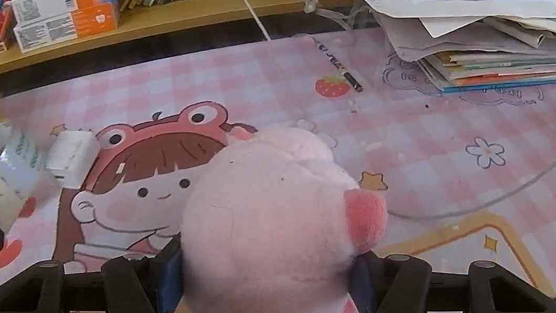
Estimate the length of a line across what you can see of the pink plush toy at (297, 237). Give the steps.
Real size ~ 5.9 cm
Endpoints: (181, 237), (381, 237)
Size in the image = 381 - 181 = 200 px
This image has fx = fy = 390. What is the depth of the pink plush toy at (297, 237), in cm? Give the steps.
Distance = focal length * real size / size in the image = 390 * 5.9 / 200 = 11.5 cm
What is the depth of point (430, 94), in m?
0.401
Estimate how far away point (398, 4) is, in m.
0.288
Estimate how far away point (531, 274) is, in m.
0.236
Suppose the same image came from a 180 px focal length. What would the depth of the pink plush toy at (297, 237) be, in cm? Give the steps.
Distance = focal length * real size / size in the image = 180 * 5.9 / 200 = 5.3 cm
